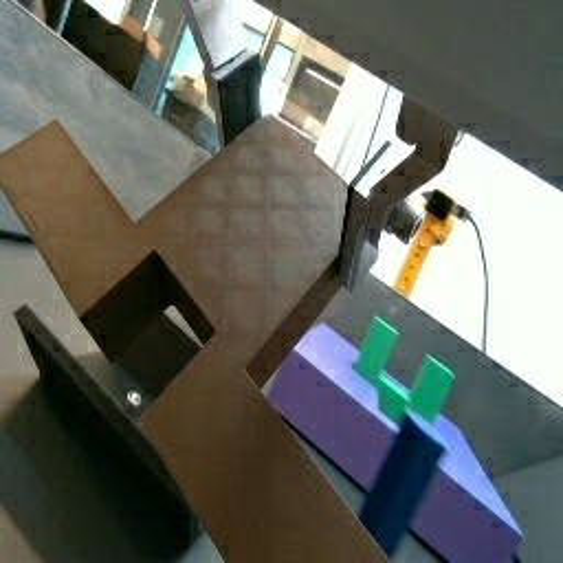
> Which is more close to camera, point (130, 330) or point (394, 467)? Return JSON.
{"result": "point (394, 467)"}
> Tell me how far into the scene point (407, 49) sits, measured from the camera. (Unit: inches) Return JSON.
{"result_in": 3.8}
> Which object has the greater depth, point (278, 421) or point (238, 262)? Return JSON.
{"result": "point (238, 262)"}
